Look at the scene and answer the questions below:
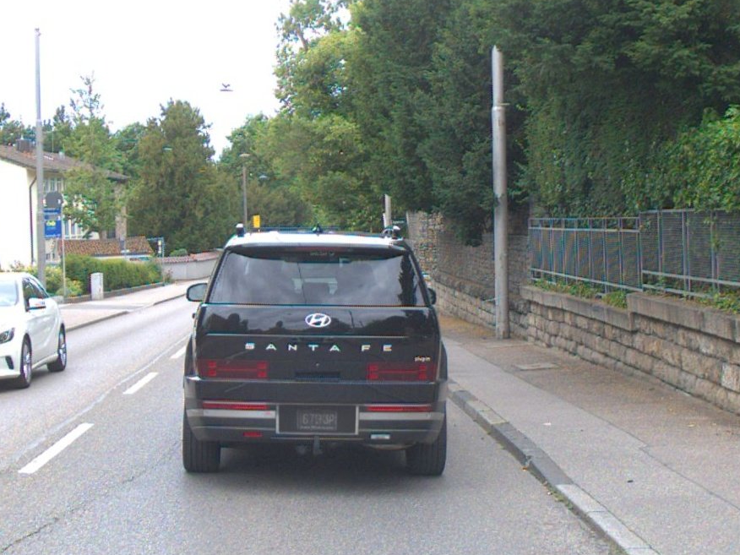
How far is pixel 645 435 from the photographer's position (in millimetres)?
11128

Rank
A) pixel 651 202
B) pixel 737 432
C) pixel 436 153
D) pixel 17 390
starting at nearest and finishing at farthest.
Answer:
pixel 737 432 < pixel 651 202 < pixel 17 390 < pixel 436 153

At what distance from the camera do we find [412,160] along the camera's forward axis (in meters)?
28.6

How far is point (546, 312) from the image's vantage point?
69.7 feet

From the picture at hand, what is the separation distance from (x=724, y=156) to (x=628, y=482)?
162 inches

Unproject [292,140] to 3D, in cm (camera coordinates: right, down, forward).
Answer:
(-335, -562, 5859)

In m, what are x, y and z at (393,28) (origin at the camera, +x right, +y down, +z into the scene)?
(0.51, -5.16, 29.65)

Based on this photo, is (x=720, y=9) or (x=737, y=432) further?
(x=720, y=9)

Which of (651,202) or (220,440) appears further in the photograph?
(651,202)

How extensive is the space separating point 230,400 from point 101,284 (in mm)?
49460

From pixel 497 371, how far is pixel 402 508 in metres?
9.17

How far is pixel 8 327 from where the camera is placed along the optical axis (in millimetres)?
17014

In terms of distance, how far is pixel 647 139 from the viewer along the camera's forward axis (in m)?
15.0

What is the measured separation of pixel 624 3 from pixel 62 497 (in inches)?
297

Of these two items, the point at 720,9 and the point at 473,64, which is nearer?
the point at 720,9

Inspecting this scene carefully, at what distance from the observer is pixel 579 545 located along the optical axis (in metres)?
7.69

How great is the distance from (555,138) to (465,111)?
6323mm

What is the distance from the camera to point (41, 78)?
44880 millimetres

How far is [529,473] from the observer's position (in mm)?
10219

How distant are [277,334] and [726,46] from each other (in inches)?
251

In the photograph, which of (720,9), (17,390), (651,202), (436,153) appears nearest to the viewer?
(720,9)

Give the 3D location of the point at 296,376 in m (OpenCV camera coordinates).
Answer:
(-0.47, 0.61, 8.77)

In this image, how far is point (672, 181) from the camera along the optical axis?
14.0m
